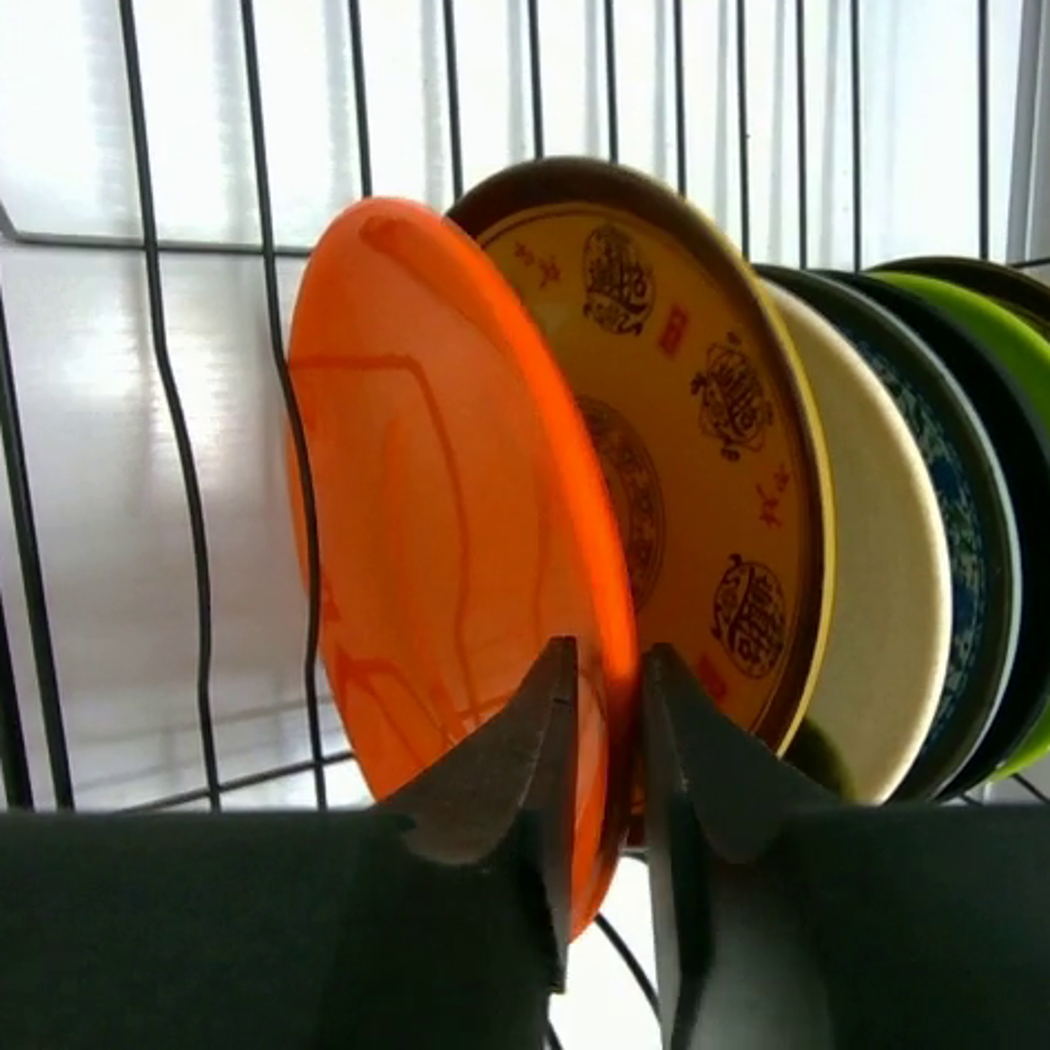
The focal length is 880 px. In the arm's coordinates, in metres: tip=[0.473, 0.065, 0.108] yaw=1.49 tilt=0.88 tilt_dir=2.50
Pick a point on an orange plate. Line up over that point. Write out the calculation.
Orange plate: pixel (468, 541)
Spot straight below the gripper: (381, 554)
Error right in the picture ~ -0.010 m (measured in the arm's xy plane; from this camera angle, the point appears right of the landing spot)
Error up in the picture ~ 0.016 m
Picture right, in the arm's axes = (cos(yaw), sin(yaw)) = (cos(1.49), sin(1.49)) = (0.081, 0.997)
Picture up, in the arm's axes = (-sin(yaw), cos(yaw)) = (-0.997, 0.081)
Move = error right * picture right + error up * picture up = -0.010 * (0.081, 0.997) + 0.016 * (-0.997, 0.081) = (-0.017, -0.009) m
Goal = tip + move = (0.473, 0.065) + (-0.017, -0.009) = (0.456, 0.056) m
Length of the move = sqrt((-0.017)**2 + (-0.009)**2) = 0.019 m
Lined up already (within 0.02 m)? 0.019 < 0.02, so yes
